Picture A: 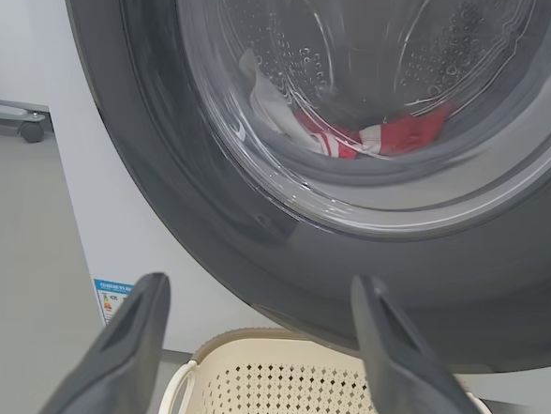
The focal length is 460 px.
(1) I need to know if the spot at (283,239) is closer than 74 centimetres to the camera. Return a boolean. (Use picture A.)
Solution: true
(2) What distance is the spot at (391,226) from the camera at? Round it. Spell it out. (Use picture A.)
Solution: forty-two centimetres
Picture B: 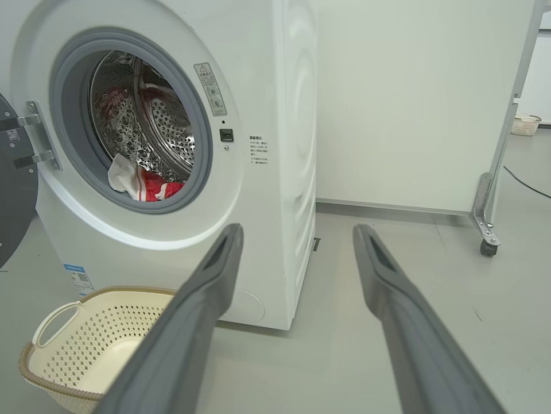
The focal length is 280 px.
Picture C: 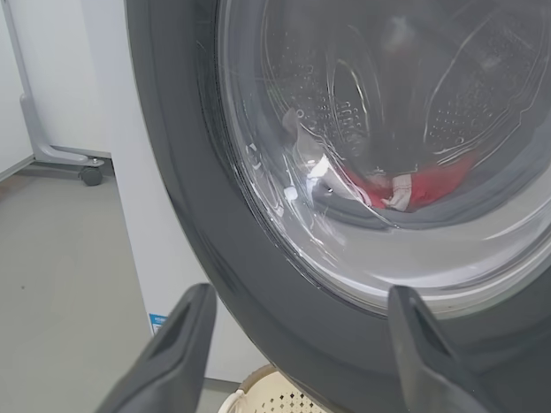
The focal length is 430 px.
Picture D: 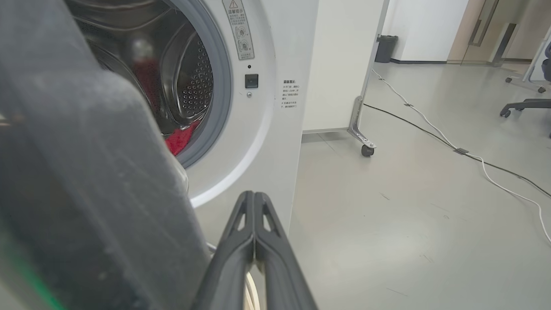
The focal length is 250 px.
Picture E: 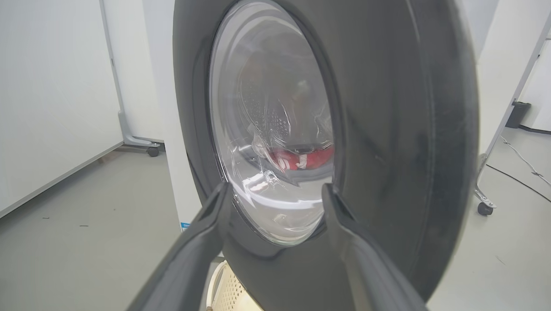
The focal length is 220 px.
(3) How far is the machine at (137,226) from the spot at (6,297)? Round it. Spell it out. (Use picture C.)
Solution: fifty-one centimetres
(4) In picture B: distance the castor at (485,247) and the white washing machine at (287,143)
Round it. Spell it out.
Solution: eighty-four centimetres
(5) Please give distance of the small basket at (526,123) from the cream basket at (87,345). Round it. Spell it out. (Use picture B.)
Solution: three hundred twenty-four centimetres
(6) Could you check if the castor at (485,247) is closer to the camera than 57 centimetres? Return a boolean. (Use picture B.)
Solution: false
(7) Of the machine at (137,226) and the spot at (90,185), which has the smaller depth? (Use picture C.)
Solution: the machine at (137,226)
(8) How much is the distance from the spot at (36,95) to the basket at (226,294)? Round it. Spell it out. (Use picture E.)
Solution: ninety-seven centimetres
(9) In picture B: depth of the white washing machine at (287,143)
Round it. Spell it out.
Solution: forty-seven centimetres
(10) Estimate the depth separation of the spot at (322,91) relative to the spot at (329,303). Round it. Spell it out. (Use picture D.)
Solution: fifty-seven centimetres
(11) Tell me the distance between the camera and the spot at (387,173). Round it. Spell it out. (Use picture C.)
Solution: forty-seven centimetres
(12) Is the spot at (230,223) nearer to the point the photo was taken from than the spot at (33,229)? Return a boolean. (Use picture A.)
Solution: true
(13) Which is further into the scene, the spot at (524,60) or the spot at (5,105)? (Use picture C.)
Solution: the spot at (5,105)
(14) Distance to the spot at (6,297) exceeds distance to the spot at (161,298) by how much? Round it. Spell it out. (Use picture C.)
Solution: twenty-nine centimetres
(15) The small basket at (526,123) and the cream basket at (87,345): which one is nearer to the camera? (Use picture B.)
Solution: the cream basket
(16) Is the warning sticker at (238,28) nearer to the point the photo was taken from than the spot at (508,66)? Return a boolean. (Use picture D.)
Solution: true
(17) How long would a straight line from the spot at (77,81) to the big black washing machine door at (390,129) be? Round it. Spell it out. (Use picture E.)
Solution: one hundred twenty-six centimetres
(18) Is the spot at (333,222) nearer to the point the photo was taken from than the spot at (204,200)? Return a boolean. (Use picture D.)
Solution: false
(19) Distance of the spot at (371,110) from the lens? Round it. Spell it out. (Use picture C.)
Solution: forty-five centimetres
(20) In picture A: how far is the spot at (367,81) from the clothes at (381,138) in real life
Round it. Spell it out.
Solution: six centimetres
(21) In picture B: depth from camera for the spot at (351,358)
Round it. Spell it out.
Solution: sixty centimetres
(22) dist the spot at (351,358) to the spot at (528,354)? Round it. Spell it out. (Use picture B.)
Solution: forty centimetres
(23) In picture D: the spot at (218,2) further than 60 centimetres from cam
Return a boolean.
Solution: false
